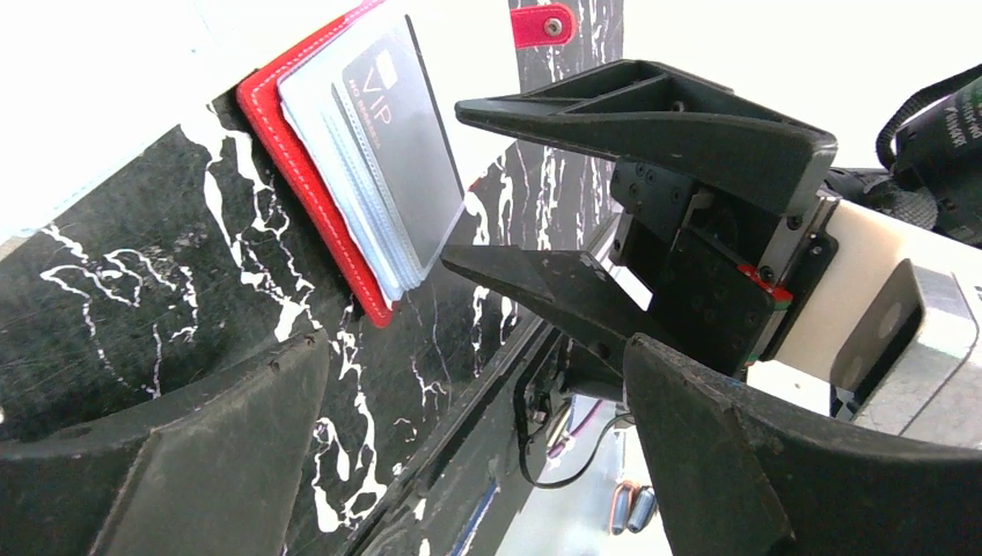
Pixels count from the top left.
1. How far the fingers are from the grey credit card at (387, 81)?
The grey credit card at (387, 81) sits 0.10 m from the gripper's fingertips.
